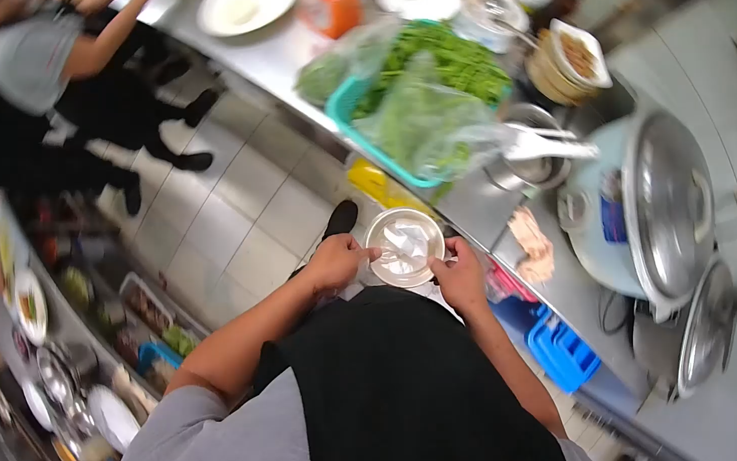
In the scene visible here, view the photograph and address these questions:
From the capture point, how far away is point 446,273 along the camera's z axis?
1.646 feet

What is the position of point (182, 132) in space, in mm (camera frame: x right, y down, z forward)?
(-995, -534, 1385)

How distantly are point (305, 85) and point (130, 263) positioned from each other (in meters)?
1.567

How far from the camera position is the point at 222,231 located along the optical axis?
1.455 m

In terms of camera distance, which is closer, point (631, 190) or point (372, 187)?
point (631, 190)

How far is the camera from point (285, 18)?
0.619m

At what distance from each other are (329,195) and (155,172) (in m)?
1.023

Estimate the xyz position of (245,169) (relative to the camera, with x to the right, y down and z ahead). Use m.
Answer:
(-0.637, -0.322, 1.498)

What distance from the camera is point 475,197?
686 millimetres

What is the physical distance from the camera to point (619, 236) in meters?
0.450

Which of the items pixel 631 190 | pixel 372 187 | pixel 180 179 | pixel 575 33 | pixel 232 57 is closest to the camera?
pixel 631 190

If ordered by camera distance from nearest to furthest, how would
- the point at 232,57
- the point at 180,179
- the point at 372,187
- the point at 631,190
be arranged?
the point at 631,190 < the point at 232,57 < the point at 372,187 < the point at 180,179

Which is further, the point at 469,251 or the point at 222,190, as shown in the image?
the point at 222,190

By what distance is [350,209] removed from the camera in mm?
1460

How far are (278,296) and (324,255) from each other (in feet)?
0.309

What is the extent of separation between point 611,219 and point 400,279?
1.454 feet

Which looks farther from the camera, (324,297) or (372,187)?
(372,187)

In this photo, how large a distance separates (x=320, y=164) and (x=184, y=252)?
33.81 inches

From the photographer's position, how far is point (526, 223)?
641 mm

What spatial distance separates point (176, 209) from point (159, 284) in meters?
0.442

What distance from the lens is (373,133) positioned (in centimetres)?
59.0

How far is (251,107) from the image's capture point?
1.439 m

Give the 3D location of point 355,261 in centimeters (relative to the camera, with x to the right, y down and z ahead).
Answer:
(-2.0, 4.7, 46.3)
